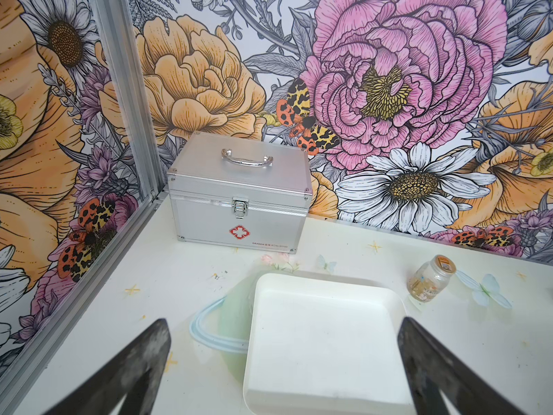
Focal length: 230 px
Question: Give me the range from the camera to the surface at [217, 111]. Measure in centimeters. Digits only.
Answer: 50.3

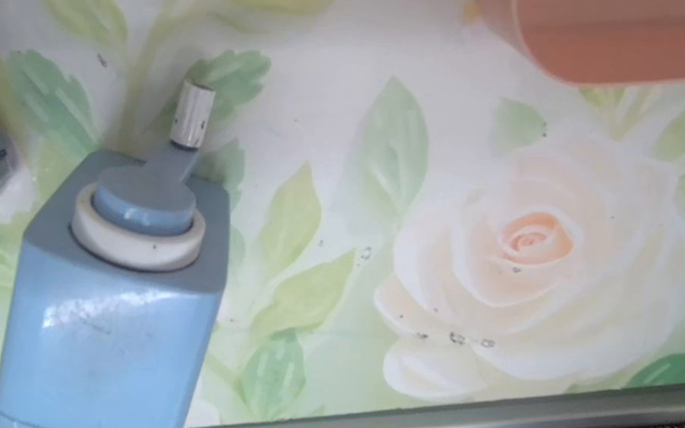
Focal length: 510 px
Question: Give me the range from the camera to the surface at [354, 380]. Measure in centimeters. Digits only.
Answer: 24.4

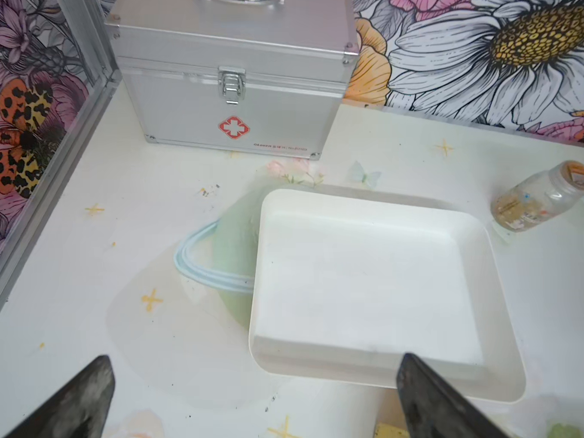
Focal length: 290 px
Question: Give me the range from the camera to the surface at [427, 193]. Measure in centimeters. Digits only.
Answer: 43.4

